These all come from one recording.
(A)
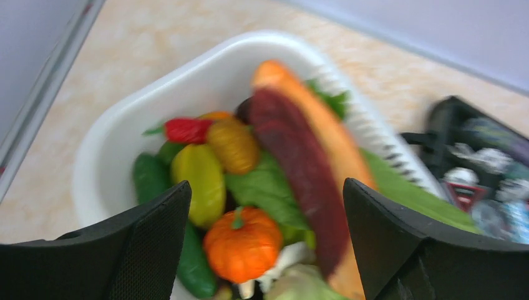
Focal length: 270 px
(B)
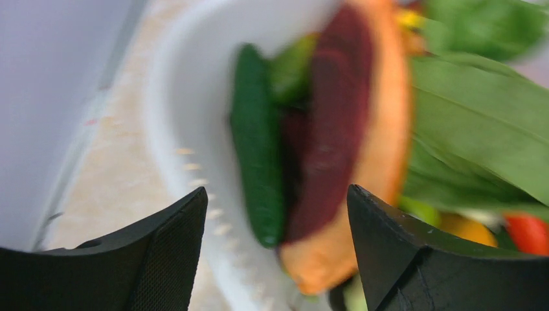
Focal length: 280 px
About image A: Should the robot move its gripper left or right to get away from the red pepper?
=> right
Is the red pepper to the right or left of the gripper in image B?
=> right
